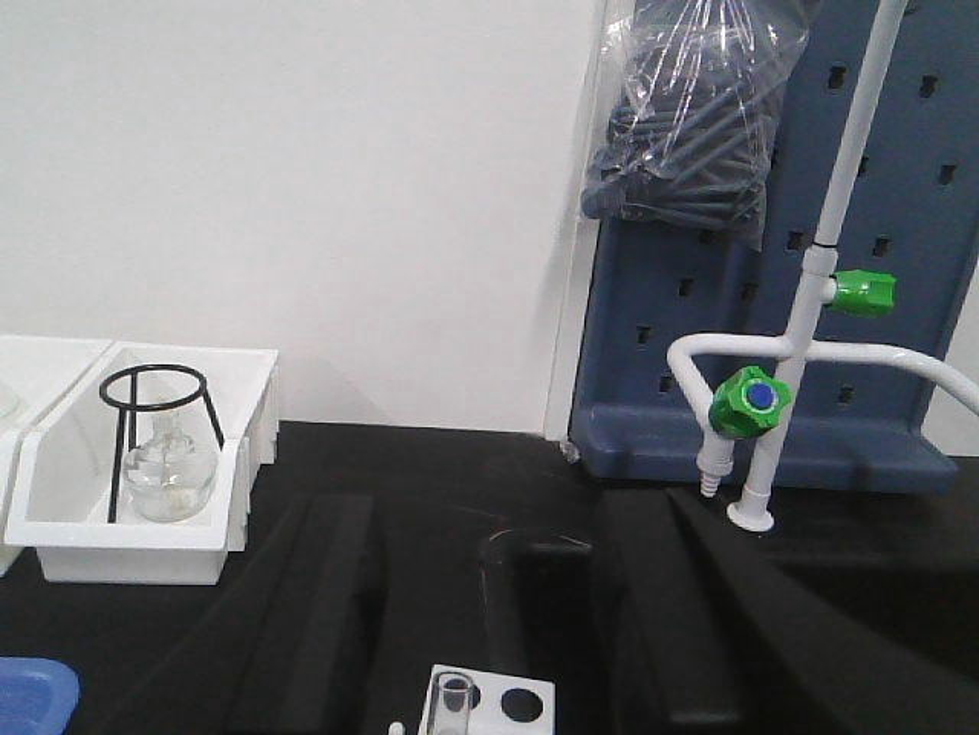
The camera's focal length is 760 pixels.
With the green knob as the goal, is the required motion of the test tube to the left or to the right in the image?
Answer:
right
Does the green knob measure less than 0.02 metres in width? True or false?
Answer:
false
